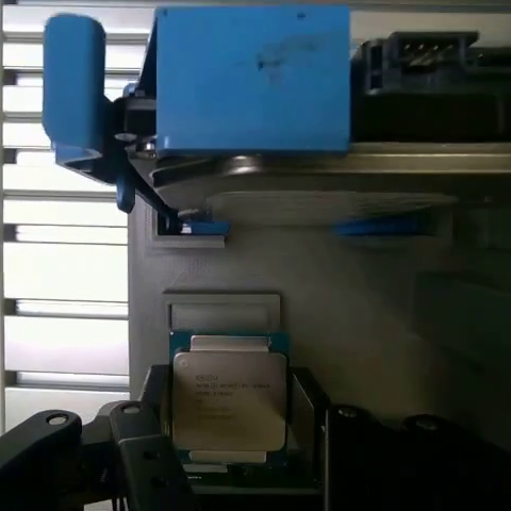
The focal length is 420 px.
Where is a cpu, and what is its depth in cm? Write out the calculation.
Pixel: (229, 399)
Edge pixels: (229, 335), (229, 462)
Apparent size = 462 − 335 = 127 px
Real size ≈ 4.3 cm
Distance from the camera = focal length × real size / apparent size = 420 × 4.3 / 127 = 14.2 cm
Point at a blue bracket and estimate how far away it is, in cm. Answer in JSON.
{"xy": [249, 80], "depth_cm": 5.5}
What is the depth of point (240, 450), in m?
0.14
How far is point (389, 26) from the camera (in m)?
0.21
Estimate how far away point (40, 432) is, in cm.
9.4
